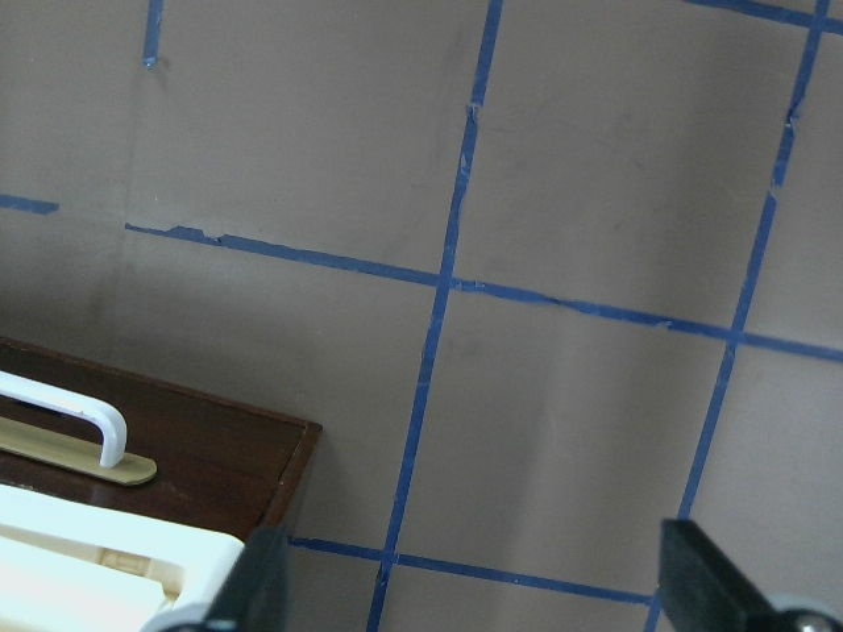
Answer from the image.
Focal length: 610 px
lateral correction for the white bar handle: Left.
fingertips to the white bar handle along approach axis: 0.166 m.
